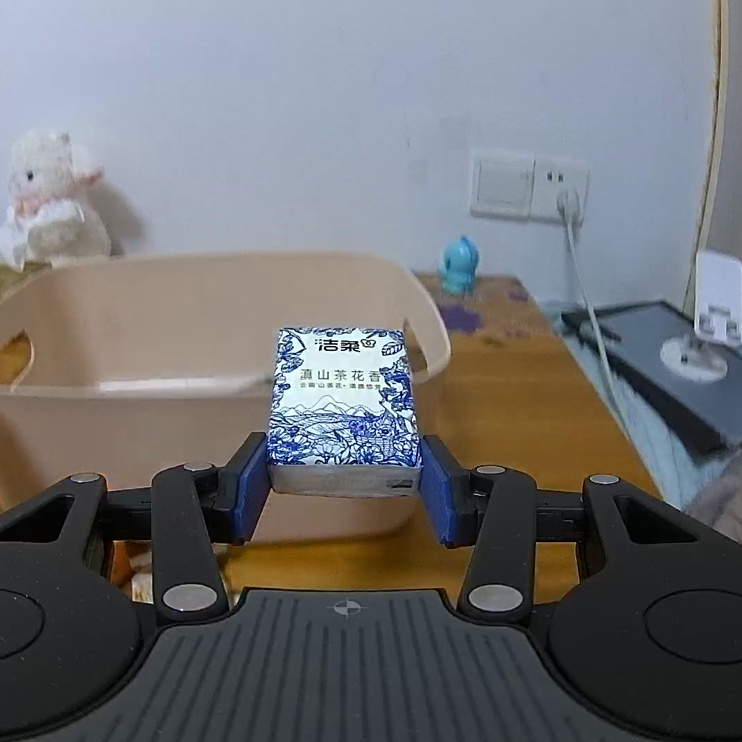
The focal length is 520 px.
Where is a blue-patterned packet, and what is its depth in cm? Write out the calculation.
Pixel: (343, 433)
Opposite edges: (271, 411), (414, 413)
Size in the image = sqrt((414 - 271)^2 + (413 - 411)^2) = 143 px
True size ≈ 4.0 cm
Distance from the camera = focal length * true size / size in the image = 520 * 4.0 / 143 = 14.5 cm
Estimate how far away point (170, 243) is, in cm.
71.8
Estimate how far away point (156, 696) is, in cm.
4.0
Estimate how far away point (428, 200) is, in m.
0.682
